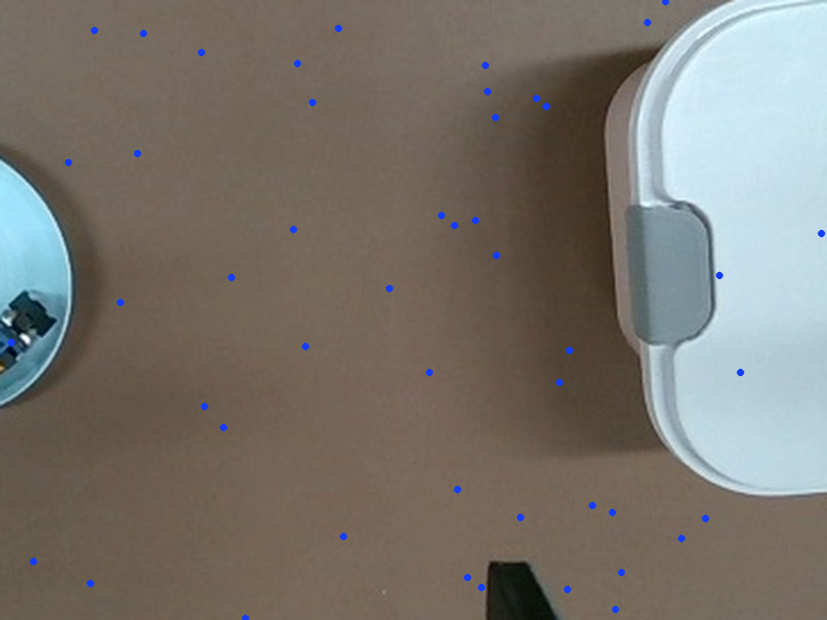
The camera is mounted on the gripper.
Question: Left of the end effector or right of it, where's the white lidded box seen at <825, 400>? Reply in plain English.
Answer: It's right for the white lidded box seen at <825, 400>.

